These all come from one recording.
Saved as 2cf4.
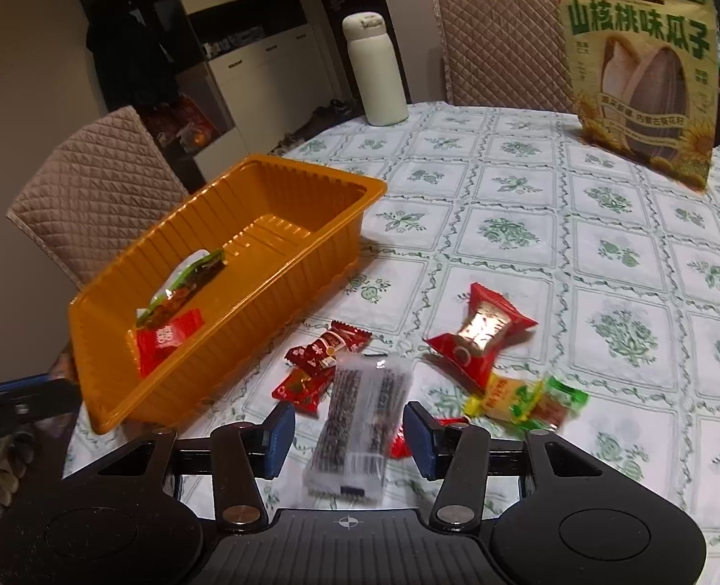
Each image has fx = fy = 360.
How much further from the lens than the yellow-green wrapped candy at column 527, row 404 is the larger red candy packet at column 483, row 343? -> about 0.03 m
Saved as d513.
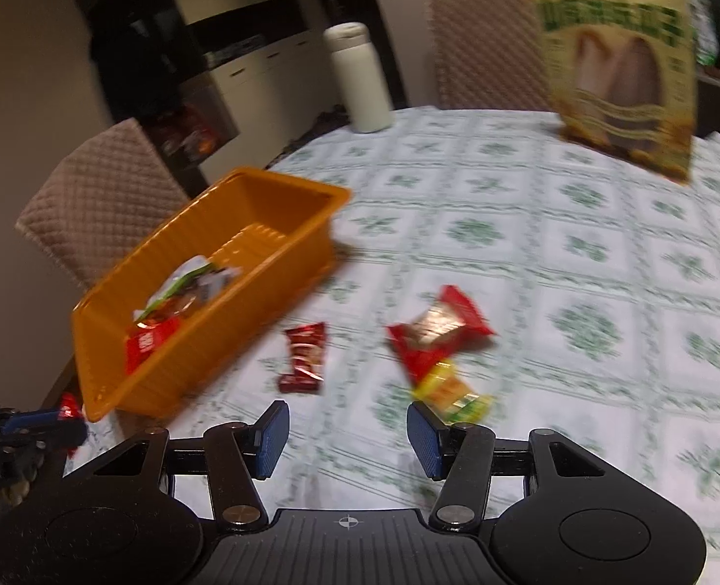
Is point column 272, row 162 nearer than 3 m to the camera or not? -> yes
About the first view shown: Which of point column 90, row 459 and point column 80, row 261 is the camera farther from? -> point column 80, row 261
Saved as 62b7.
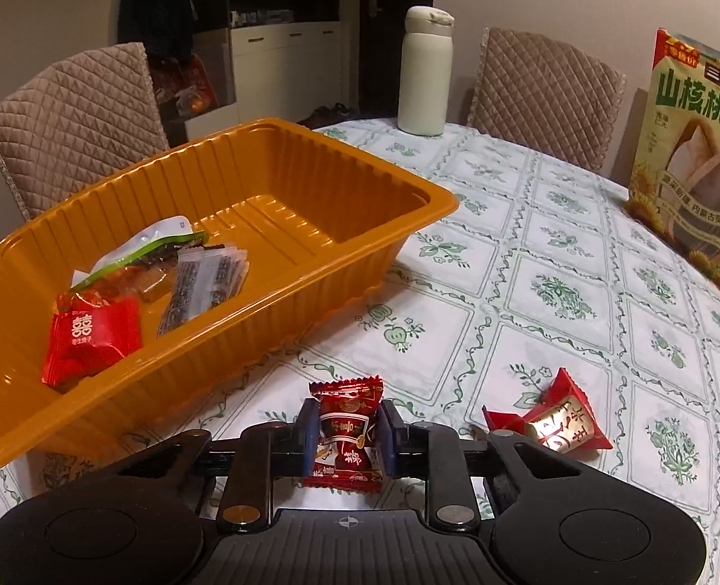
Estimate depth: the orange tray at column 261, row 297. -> about 0.13 m
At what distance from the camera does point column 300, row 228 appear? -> about 0.28 m
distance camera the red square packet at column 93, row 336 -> about 0.16 m
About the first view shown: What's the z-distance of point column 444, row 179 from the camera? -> about 0.38 m
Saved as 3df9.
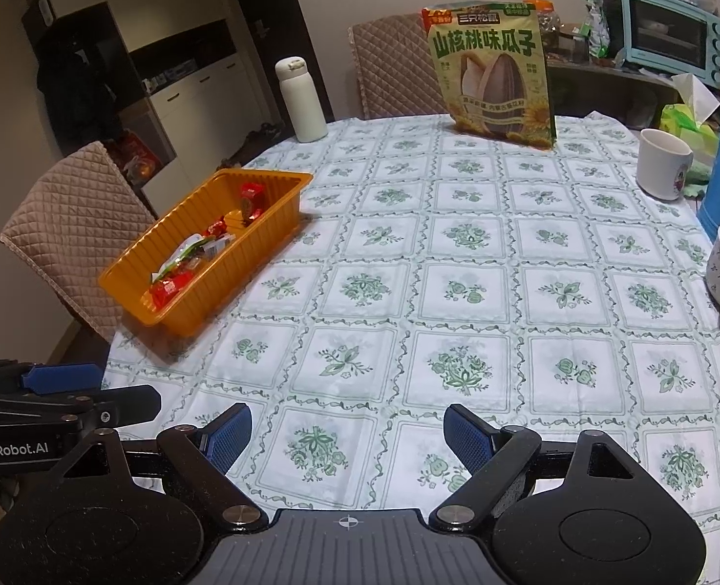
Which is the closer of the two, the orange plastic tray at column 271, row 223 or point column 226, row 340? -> point column 226, row 340
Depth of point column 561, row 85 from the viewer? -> about 1.06 m
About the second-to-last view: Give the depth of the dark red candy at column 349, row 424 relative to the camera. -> about 0.13 m
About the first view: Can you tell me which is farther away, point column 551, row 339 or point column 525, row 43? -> point column 525, row 43
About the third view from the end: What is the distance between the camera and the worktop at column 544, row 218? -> about 0.30 m
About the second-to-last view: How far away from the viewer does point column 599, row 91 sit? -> about 0.74 m
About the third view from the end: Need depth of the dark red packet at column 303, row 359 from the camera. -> about 0.25 m
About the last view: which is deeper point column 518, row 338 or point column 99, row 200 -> point column 99, row 200
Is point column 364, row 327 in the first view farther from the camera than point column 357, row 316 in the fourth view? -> no
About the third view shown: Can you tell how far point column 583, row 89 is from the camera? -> about 0.76 m
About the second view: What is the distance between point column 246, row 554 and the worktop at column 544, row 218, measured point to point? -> about 0.34 m
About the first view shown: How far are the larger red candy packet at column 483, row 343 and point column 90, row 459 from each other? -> about 0.33 m
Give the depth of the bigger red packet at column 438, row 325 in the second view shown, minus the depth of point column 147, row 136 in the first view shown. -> -0.56 m
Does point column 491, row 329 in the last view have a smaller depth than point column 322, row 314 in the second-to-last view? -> no
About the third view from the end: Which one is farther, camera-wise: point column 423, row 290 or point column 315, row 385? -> point column 423, row 290
